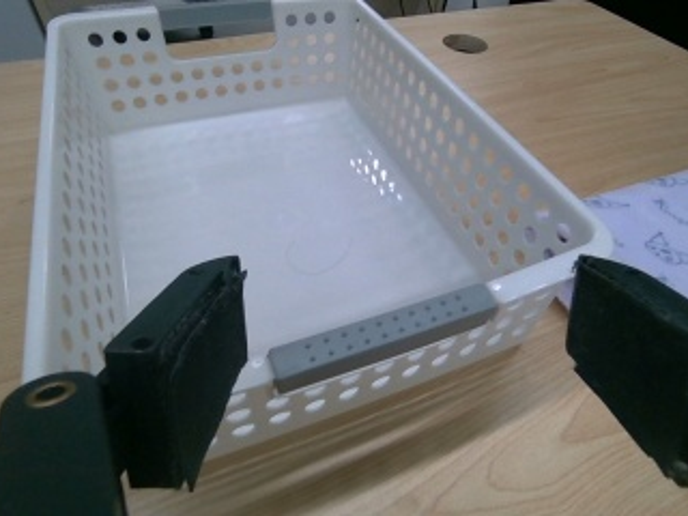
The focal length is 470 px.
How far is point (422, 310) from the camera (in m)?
0.154
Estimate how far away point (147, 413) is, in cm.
6.6
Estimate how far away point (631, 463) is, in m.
0.207
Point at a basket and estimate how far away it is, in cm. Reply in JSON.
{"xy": [299, 155], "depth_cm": 34.3}
